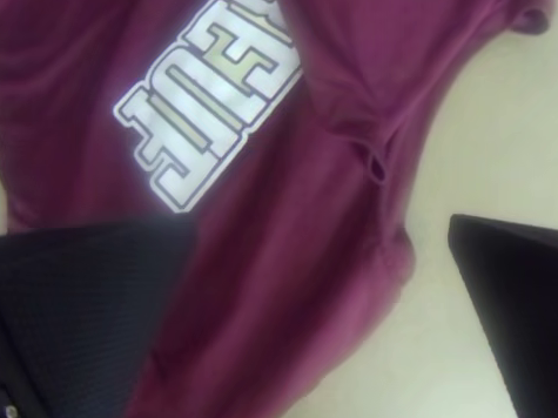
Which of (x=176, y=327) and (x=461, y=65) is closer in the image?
(x=461, y=65)

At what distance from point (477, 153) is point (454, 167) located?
0.015 m

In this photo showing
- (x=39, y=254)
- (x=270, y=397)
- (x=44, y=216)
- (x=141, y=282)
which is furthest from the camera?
(x=44, y=216)

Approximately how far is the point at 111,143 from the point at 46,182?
6.3 centimetres

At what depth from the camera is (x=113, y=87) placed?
257 millimetres

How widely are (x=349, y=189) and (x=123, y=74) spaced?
176mm

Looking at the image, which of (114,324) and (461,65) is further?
(461,65)

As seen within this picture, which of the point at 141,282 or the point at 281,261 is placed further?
the point at 281,261

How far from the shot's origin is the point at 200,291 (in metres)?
0.216

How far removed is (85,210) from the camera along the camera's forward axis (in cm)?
24.4

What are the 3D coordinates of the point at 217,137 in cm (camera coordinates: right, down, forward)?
(-3.6, -4.0, 22.9)

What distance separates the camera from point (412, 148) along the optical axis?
0.632ft

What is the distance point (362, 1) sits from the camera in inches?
7.70

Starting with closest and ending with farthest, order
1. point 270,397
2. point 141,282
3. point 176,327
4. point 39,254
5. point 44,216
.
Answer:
point 39,254, point 141,282, point 270,397, point 176,327, point 44,216

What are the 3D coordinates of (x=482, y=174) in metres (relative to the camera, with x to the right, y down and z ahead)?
(0.103, -0.014, 0.187)

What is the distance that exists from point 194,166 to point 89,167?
0.263 feet

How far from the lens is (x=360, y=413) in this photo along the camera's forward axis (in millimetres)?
188

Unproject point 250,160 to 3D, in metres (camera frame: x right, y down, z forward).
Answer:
(-0.015, -0.026, 0.221)

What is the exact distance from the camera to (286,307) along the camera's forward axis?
191 mm

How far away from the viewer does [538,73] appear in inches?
7.19

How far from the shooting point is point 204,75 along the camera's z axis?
0.238m

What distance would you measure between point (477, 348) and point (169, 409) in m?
0.158

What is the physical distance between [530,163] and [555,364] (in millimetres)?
153
